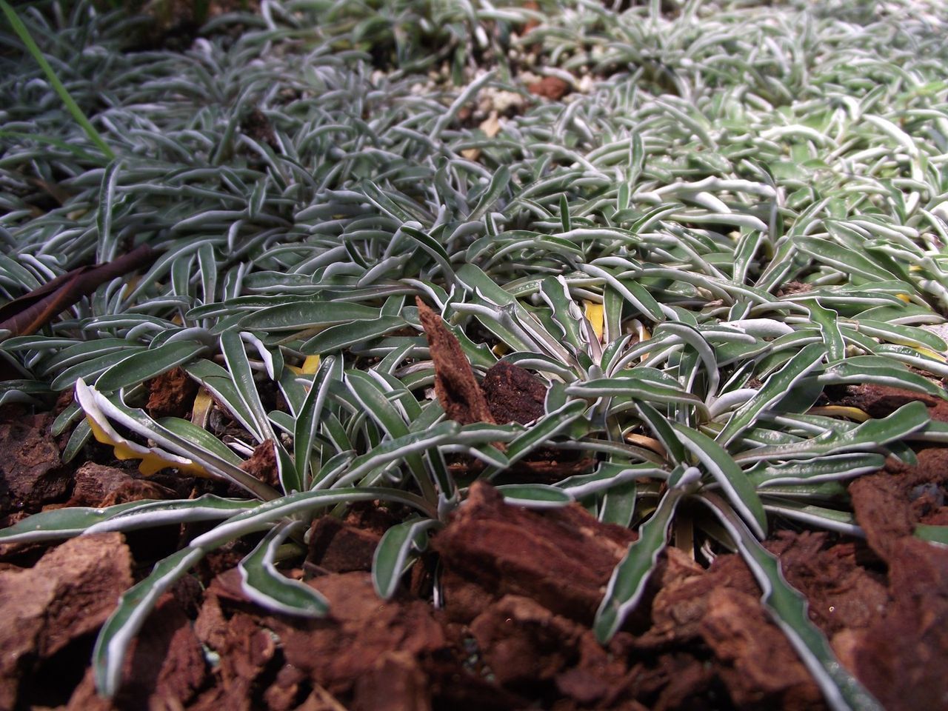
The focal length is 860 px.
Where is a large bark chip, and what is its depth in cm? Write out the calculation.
Location: (452, 372)
Endpoints: (420, 298), (474, 422)
Span in the image = √((474 − 420)² + (422 − 298)²) = 135 px
Physical span ≈ 3.5 cm
Depth = focal length × physical span / span in the image = 860 × 3.5 / 135 = 22.3 cm
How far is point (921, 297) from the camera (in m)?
0.286
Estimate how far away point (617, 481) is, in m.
0.212
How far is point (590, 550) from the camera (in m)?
0.198
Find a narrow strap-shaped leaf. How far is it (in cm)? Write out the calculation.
Location: (304, 505)
Endpoints: (190, 543), (416, 494)
Span in the image = √((416 − 190)² + (543 − 494)²) = 231 px
Physical span ≈ 5.5 cm
Depth = focal length × physical span / span in the image = 860 × 5.5 / 231 = 20.5 cm
